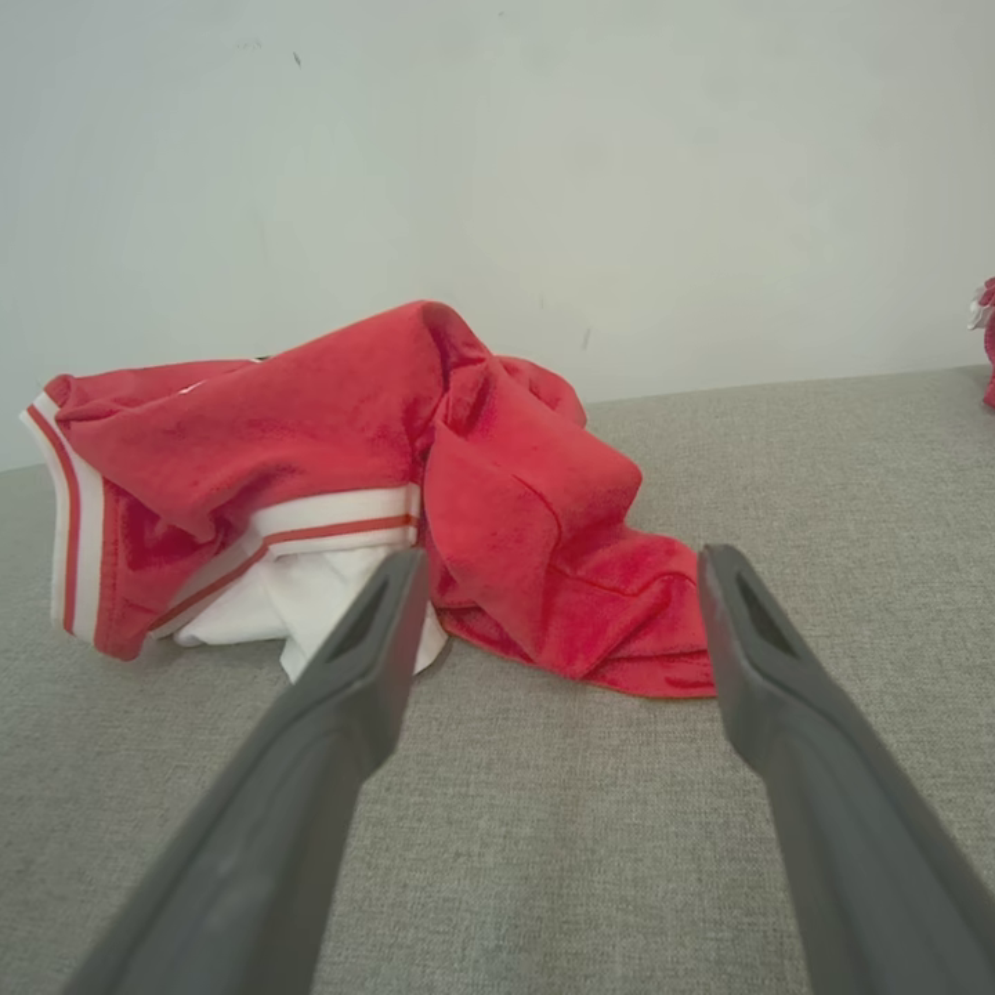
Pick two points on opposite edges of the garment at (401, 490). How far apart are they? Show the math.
True size ≈ 21.9 cm
Edges: (51, 467), (628, 505)
Size in pixels = √((628 - 51)² + (505 - 467)²) = 578 px
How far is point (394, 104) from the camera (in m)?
0.51
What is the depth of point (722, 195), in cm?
50.6
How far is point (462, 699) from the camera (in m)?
0.23
